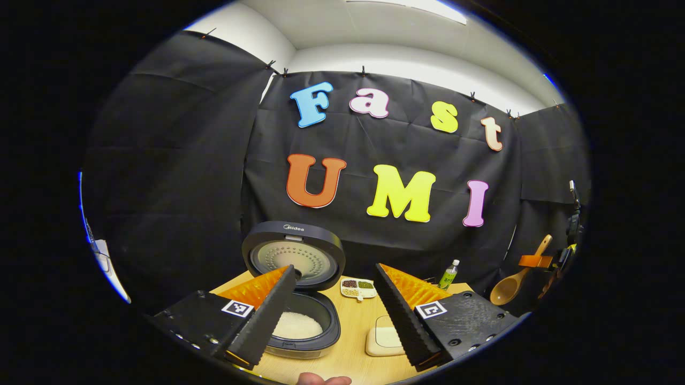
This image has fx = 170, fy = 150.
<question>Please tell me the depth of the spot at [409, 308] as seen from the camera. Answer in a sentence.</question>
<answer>Relative to the camera, the spot at [409, 308] sits at a depth of 0.069 m.</answer>
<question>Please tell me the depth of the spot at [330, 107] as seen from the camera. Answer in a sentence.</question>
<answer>Relative to the camera, the spot at [330, 107] sits at a depth of 0.858 m.</answer>
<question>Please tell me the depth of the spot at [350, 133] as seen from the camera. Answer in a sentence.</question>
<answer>Relative to the camera, the spot at [350, 133] sits at a depth of 0.850 m.</answer>
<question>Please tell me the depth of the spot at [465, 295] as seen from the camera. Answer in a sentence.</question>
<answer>Relative to the camera, the spot at [465, 295] sits at a depth of 0.062 m.</answer>
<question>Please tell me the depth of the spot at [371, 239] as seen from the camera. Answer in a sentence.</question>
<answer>Relative to the camera, the spot at [371, 239] sits at a depth of 0.806 m.</answer>
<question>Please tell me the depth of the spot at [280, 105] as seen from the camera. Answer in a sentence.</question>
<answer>Relative to the camera, the spot at [280, 105] sits at a depth of 0.862 m.</answer>
